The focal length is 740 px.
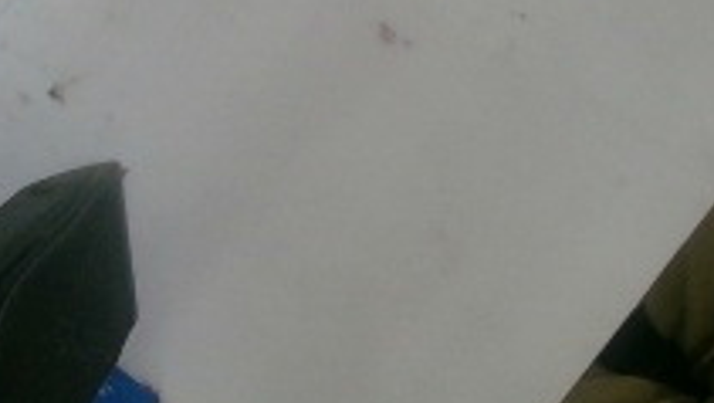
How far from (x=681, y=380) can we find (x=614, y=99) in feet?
1.008

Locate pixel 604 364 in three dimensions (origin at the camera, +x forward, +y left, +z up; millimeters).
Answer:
(544, -180, -118)

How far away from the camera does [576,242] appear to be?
0.330 metres

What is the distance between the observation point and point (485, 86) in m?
0.323

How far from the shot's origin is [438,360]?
33.0 cm

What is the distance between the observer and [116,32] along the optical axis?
312 millimetres

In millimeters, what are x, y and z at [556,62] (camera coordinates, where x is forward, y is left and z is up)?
(324, -89, 62)

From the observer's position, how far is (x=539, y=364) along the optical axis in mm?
333

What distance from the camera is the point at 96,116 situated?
0.314 meters

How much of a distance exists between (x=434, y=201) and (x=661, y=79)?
0.381 ft

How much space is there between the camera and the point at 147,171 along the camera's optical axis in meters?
0.317

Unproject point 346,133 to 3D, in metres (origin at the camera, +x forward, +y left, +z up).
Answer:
(0.321, 0.004, 0.030)

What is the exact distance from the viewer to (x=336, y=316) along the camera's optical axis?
32.6 cm

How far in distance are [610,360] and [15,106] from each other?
442 mm

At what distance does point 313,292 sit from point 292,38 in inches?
4.38

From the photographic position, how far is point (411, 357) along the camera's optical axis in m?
0.330

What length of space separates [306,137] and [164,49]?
0.072m

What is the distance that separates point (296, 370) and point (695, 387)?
1.149ft
